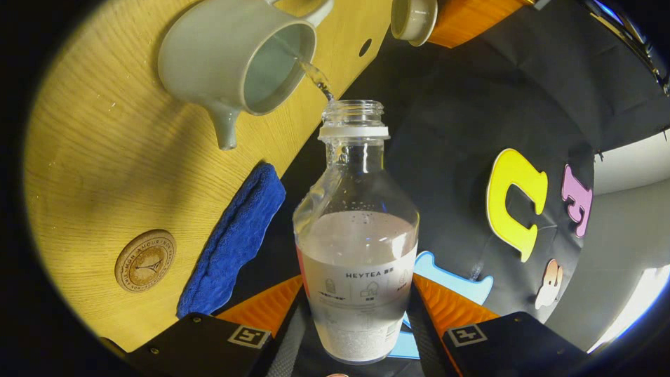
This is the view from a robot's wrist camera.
1. Quick one: depth of point <487, 166>? Tell me briefly.
Along the camera's viewing axis, point <487, 166> is 480 millimeters out.
2. How far off is point <393, 193> from whoever took this picture? Tell me briefly.
The range from the camera to point <393, 193> is 96 millimeters.
3. Tell me the distance from the viewpoint to point <393, 51>. Tell me briefly.
The depth at point <393, 51> is 513 millimeters.
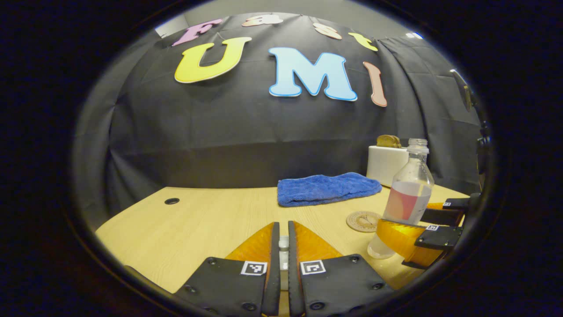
4. Quick one: depth of point <243, 83>? Tell me briefly.
Along the camera's viewing axis, point <243, 83> is 439 millimeters out.
5. How far off is point <256, 162> from whoever took this picture? Tell me briefly.
The range from the camera to point <256, 162> is 501 millimeters.
6. Tell me the distance from the viewpoint to point <207, 226>. Tell me briefly.
The depth at point <207, 226> is 252 millimeters.
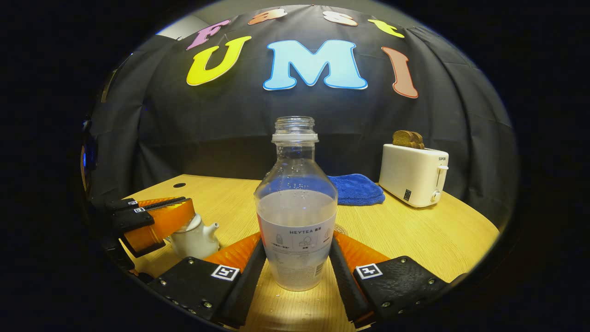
7. Quick one: depth of point <209, 224>? Tell me briefly.
Along the camera's viewing axis, point <209, 224> is 243 millimeters out.
8. How far off is point <216, 173> from whoever took this picture? Tell me briefly.
The range from the camera to point <216, 173> is 544 millimeters.
9. Tell me the distance from the viewpoint to point <401, 199>. Tell me briefly.
The depth at point <401, 199> is 321 millimeters.
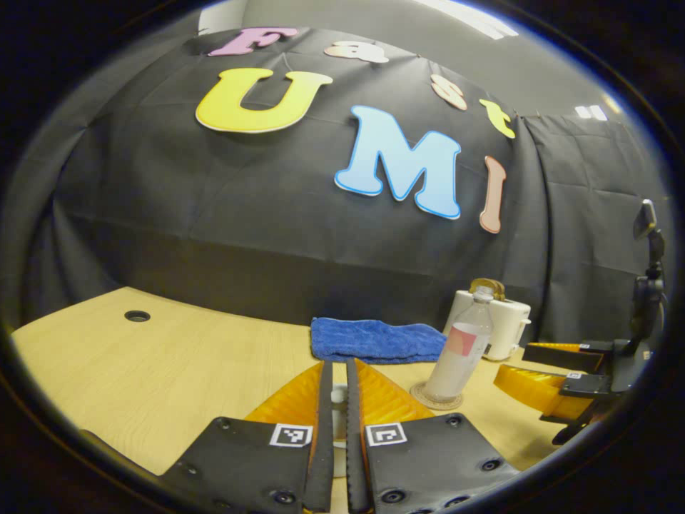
10. Quick one: depth of point <487, 346>? Tell me briefly.
Along the camera's viewing axis, point <487, 346> is 438 millimeters out.
11. How far off is point <195, 368> from whoever took this picture? Tell me briefly.
The range from the camera to point <195, 368> is 235 millimeters.
12. Tell me the distance from the viewpoint to point <267, 397>. Tell me briefly.
The depth at point <267, 397> is 226 millimeters.
